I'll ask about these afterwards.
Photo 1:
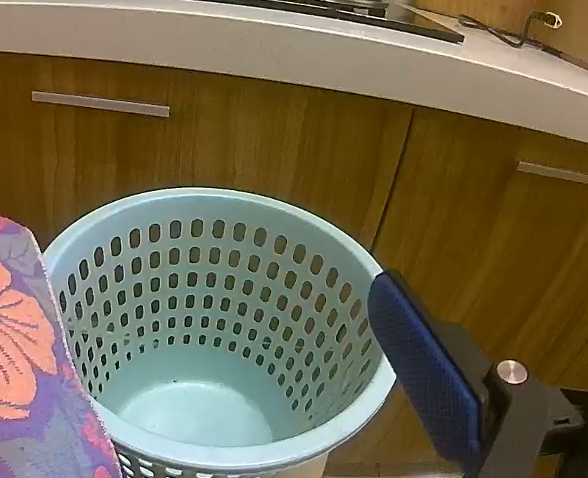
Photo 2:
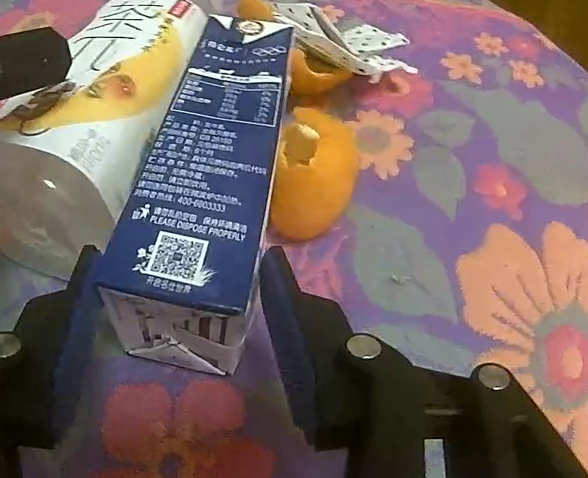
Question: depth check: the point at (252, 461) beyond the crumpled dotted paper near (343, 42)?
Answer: No.

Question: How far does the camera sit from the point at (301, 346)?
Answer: Around 8.9 cm.

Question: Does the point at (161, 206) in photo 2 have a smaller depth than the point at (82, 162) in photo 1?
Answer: Yes.

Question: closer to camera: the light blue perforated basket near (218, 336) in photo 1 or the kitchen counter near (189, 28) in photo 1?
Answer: The kitchen counter.

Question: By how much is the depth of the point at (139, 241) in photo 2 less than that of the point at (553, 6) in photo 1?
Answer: 50.8 cm.

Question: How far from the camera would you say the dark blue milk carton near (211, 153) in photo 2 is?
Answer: Around 12.7 cm.

